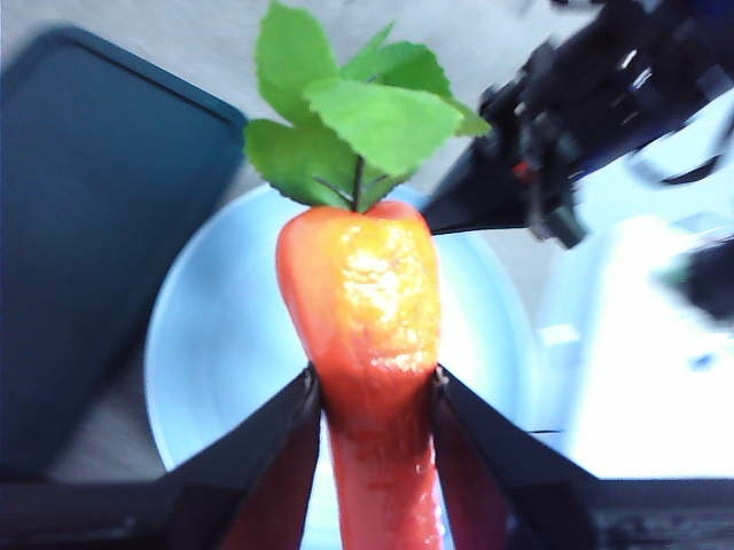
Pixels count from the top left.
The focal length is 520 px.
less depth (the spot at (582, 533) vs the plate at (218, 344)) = spot at (582, 533)
